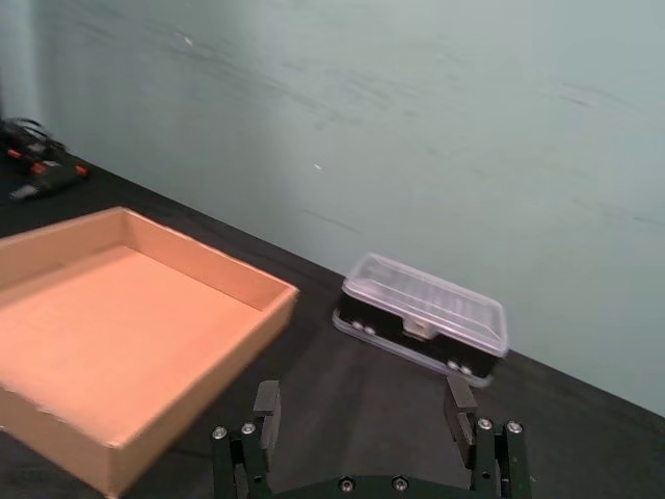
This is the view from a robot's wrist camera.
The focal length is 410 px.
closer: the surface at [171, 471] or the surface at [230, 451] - The surface at [230, 451].
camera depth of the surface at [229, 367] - 28 cm.
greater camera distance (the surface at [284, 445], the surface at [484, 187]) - The surface at [484, 187].
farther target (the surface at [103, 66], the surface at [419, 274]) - The surface at [103, 66].
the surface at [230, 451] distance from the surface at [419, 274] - 33 cm.
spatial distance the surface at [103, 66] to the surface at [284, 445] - 91 cm.
